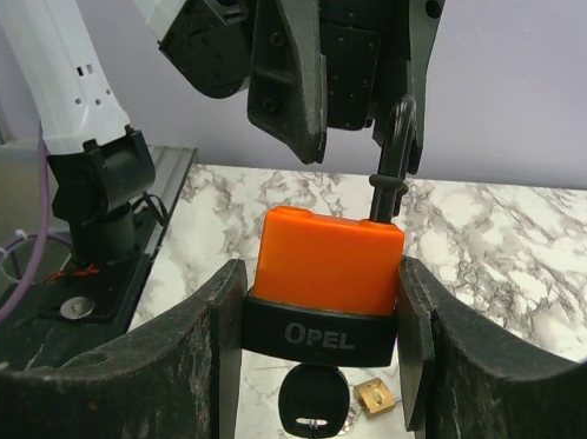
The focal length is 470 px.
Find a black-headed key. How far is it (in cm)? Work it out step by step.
Location: (311, 400)
Endpoints: (278, 401), (349, 401)
Size in the image = 349 - 278 = 71 px
True size ≈ 2.2 cm
Distance = focal length × true size / size in the image = 470 × 2.2 / 71 = 14.6 cm
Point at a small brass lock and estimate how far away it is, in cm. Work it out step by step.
Location: (375, 396)
Endpoints: (366, 382), (384, 412)
Size in the image = √((384 - 366)² + (412 - 382)²) = 35 px
True size ≈ 2.9 cm
Distance = focal length × true size / size in the image = 470 × 2.9 / 35 = 38.9 cm
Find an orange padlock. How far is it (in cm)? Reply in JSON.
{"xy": [325, 259], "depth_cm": 13.2}
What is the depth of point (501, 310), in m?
0.532
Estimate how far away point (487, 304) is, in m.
0.537
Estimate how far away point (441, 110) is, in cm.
76.2
